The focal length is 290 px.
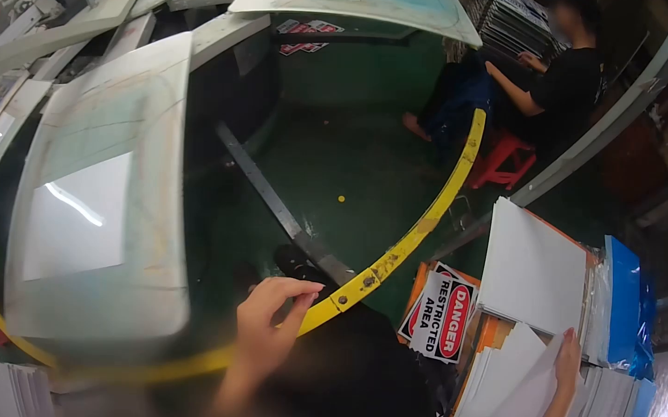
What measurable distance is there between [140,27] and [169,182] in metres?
0.82

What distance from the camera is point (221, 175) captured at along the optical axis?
115.1 cm

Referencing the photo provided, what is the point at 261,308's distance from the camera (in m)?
0.25

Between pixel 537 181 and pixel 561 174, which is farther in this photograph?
pixel 537 181

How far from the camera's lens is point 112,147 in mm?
500

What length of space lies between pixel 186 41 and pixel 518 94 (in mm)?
1150

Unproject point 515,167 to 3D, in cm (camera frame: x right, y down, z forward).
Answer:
(108.1, -26.3, 142.6)

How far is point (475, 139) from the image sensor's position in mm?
765

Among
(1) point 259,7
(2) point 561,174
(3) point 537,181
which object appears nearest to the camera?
(2) point 561,174

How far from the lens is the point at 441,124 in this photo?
3.519ft

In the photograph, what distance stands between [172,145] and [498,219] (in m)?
0.71

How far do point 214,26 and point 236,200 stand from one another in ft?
2.50

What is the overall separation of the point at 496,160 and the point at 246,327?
148.1 centimetres

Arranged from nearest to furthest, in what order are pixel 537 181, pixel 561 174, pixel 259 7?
pixel 561 174, pixel 537 181, pixel 259 7

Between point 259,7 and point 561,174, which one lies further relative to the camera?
point 259,7

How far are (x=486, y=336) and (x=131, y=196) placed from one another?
0.77 meters

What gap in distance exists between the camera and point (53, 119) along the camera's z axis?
54.7 centimetres

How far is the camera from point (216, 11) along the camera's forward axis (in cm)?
145.8

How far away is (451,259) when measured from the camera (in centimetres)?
122.7

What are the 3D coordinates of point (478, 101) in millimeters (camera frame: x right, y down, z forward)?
(509, -375, 848)

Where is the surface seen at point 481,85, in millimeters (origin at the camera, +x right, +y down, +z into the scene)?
(544, -451, 865)

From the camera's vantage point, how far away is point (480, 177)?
143.0 cm
